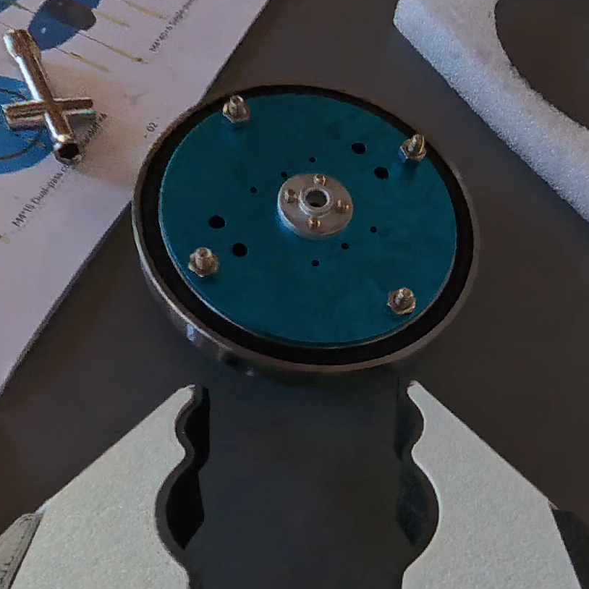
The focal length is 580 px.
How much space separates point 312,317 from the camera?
5.91 inches

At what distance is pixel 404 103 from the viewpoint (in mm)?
233

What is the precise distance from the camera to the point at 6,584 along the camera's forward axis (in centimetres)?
7.3

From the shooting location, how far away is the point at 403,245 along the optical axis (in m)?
0.17

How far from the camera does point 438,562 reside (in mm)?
75

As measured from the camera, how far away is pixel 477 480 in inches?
3.70

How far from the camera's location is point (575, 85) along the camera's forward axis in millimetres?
251
